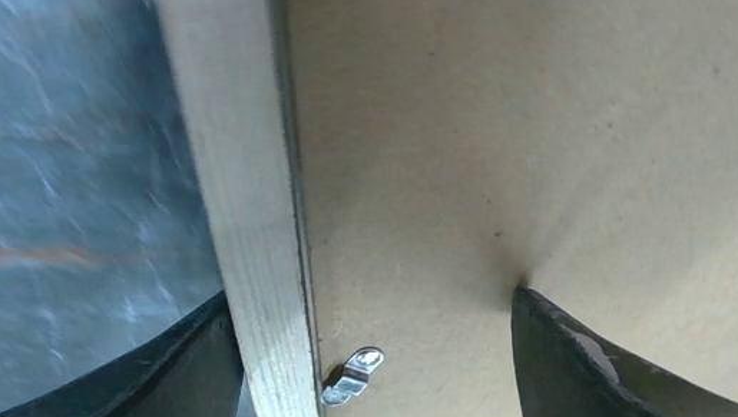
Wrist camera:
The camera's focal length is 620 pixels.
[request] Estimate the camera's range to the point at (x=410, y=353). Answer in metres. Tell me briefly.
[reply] The point at (x=410, y=353) is at a depth of 0.161 metres.
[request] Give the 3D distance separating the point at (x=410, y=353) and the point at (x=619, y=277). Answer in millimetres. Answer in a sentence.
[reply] In the real scene, the point at (x=410, y=353) and the point at (x=619, y=277) are separated by 56 millimetres, point to point.
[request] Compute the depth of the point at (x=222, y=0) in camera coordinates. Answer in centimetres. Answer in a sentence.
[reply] The z-distance from the camera to the point at (x=222, y=0) is 9.4 centimetres.
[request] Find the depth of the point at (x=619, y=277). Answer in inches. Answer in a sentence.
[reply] Seen from the camera, the point at (x=619, y=277) lies at a depth of 5.9 inches.
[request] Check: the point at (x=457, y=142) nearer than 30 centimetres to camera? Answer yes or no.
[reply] Yes.
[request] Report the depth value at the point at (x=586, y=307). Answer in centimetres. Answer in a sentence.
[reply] The estimated depth of the point at (x=586, y=307) from the camera is 15.7 centimetres.
